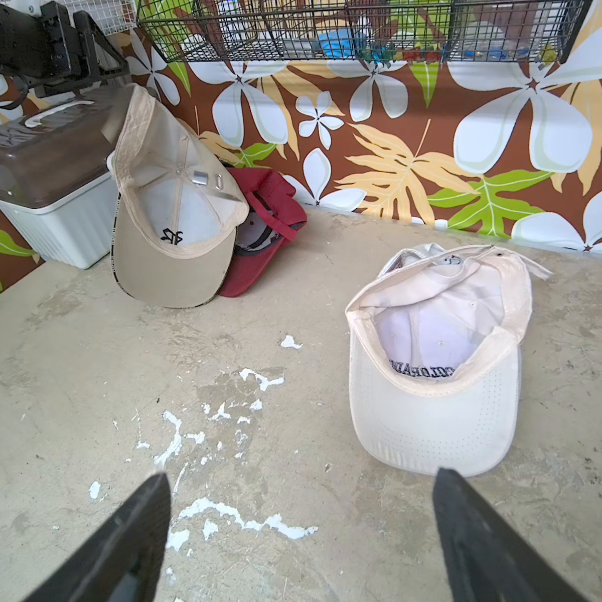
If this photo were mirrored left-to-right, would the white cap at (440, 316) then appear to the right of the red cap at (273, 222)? no
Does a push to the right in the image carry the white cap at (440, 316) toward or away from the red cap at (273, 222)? away from
